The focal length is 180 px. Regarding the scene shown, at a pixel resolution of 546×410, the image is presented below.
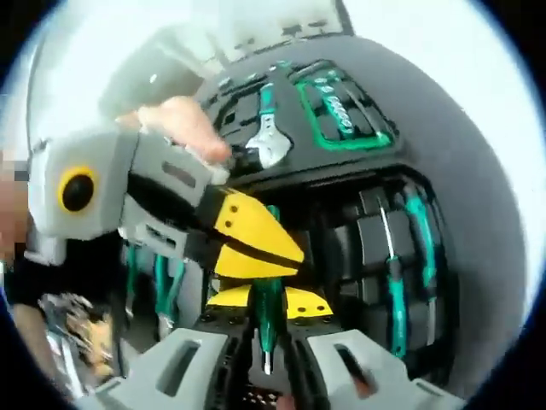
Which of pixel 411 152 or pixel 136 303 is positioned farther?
pixel 136 303

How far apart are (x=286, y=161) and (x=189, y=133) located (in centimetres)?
9.5

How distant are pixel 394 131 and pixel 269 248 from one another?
15.8 centimetres

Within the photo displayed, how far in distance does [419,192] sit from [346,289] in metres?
0.091

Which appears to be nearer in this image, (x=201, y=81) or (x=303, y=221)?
(x=303, y=221)

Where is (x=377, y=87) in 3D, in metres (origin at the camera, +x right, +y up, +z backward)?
(0.159, 0.175, -0.193)

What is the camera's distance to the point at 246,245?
9.9cm

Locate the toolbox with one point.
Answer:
[447, 290]

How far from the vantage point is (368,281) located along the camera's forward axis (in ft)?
0.321

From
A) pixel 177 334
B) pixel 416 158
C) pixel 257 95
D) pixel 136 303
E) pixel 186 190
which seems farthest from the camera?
pixel 257 95

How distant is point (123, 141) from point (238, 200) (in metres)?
0.080

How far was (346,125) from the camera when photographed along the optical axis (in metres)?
0.158

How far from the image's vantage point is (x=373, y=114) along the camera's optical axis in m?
0.156

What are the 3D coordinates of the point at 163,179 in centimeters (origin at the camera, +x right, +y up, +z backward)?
(-6.4, 1.5, -9.3)

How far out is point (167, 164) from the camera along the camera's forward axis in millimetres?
93

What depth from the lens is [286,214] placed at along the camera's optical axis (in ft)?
0.469

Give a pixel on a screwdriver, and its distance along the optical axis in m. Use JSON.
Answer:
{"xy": [267, 316], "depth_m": 0.101}

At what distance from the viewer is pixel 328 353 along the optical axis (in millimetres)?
43

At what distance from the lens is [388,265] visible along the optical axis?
0.097 metres
